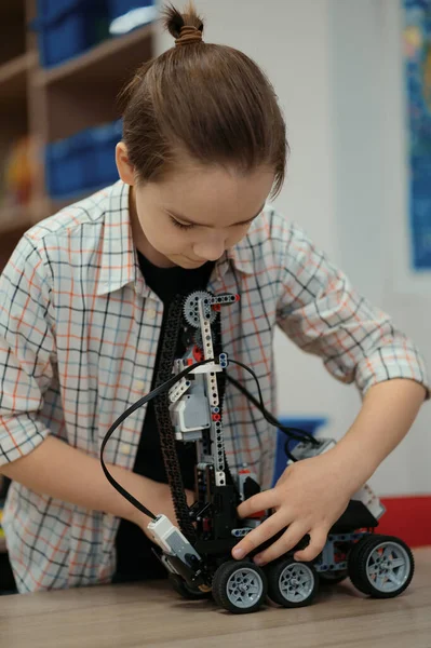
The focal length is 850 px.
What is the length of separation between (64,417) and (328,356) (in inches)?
14.8

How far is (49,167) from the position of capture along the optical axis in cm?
293

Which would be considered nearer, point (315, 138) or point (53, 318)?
point (53, 318)

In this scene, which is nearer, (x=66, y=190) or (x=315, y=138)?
(x=315, y=138)

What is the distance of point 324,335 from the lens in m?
1.16

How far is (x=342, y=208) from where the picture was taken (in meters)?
2.24

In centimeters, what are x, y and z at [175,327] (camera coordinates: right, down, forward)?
(-5, 0, 95)

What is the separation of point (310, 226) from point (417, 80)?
482 mm

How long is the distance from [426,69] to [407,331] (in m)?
0.70

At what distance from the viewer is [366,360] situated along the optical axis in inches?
44.5

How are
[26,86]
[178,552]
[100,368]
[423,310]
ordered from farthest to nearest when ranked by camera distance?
[26,86]
[423,310]
[100,368]
[178,552]

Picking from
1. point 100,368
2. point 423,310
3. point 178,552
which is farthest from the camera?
point 423,310

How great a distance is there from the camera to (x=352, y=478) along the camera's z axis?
975mm

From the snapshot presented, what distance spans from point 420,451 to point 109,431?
1.51 m

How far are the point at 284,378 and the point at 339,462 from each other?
54.0 inches

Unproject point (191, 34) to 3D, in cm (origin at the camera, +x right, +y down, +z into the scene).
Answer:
(-3, -33, 96)

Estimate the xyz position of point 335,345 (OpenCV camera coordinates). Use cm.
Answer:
(16, 3, 116)

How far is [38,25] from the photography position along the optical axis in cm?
299

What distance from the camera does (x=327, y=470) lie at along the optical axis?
0.97 metres

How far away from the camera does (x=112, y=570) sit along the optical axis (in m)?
1.15

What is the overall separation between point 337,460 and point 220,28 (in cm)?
164

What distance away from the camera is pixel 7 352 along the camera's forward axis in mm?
1031
